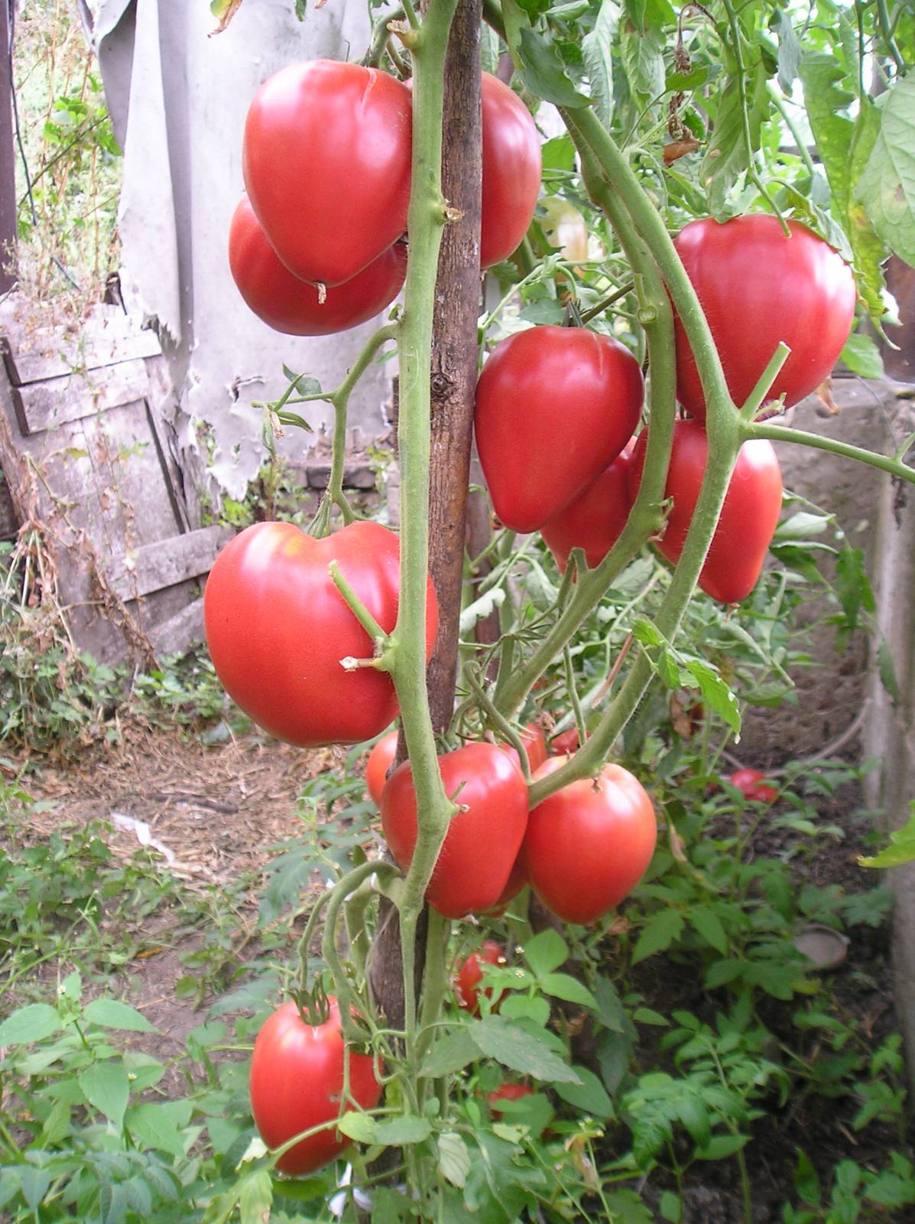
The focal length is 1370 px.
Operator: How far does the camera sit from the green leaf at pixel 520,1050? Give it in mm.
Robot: 669
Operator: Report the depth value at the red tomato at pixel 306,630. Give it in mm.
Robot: 570
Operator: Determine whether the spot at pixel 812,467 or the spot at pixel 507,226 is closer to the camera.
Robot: spot at pixel 507,226
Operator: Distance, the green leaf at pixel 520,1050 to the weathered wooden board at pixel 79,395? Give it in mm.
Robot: 1901
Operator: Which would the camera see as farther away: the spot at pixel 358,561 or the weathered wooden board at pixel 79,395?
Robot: weathered wooden board at pixel 79,395
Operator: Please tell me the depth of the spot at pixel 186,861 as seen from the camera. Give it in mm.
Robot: 1917
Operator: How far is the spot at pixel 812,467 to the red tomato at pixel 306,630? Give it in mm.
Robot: 1237
